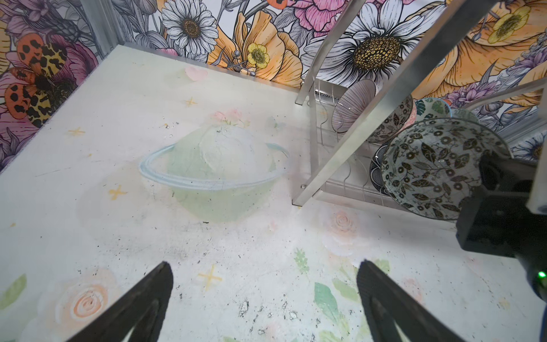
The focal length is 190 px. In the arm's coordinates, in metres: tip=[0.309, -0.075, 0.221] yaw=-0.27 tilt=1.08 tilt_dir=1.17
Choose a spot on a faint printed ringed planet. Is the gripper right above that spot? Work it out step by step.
Faint printed ringed planet: pixel (213, 171)
Spot straight below the gripper: (229, 294)
Gap right in the picture ≈ -0.047 m
Gap up in the picture ≈ 0.177 m
Picture right, in the arm's axes = (cos(yaw), sin(yaw)) = (cos(-0.27), sin(-0.27)) = (0.964, -0.267)
Picture up, in the arm's axes = (-sin(yaw), cos(yaw)) = (0.267, 0.964)
Move = gap right × picture right + gap up × picture up = -0.047 × (0.964, -0.267) + 0.177 × (0.267, 0.964) = (0.002, 0.183) m
Goal = tip + move = (0.309, -0.075) + (0.002, 0.183) = (0.311, 0.108) m
Length of the move = √(0.002² + 0.183²) = 0.183 m
Lined up (within 0.02 m)? 0.183 ≥ 0.02, so no
